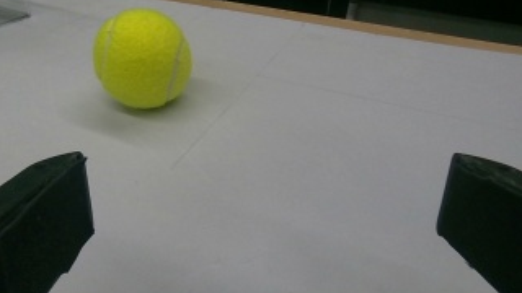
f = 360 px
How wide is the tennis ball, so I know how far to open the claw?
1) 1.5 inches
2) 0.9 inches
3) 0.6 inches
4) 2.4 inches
4
